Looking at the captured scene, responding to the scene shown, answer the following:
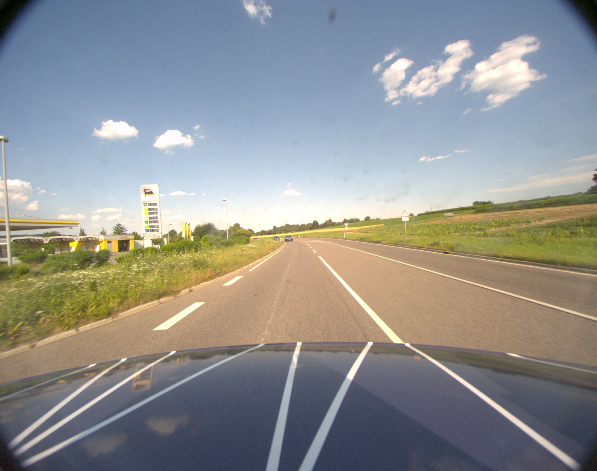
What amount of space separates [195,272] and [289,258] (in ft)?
24.8

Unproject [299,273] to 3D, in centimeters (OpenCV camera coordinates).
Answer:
(-2, 151, 890)

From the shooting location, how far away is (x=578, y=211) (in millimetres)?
37989

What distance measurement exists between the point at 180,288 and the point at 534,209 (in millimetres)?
78615

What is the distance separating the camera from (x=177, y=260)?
9066mm

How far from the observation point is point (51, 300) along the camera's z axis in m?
4.18

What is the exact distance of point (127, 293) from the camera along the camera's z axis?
191 inches

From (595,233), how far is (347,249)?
19.3 meters

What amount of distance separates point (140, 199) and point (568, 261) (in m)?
26.7

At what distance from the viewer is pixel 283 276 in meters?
8.49

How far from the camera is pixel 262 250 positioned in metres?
20.1

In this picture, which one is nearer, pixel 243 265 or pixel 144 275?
pixel 144 275

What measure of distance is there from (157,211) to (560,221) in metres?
51.0

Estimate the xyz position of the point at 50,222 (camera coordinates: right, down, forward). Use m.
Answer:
(-32.85, -2.09, 27.58)

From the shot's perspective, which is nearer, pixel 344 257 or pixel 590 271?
pixel 590 271

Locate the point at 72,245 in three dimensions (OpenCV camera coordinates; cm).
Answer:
(-5526, 178, 5094)

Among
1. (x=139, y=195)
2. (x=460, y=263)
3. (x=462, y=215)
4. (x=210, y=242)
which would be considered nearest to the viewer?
(x=460, y=263)

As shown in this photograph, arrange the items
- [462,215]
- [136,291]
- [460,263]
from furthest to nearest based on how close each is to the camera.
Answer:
[462,215] > [460,263] > [136,291]

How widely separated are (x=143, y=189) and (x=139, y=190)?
381 mm

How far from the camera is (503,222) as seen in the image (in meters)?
35.0

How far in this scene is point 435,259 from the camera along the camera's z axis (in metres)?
10.7

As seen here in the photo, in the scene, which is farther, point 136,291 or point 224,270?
point 224,270

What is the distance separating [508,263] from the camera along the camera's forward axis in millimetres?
8480
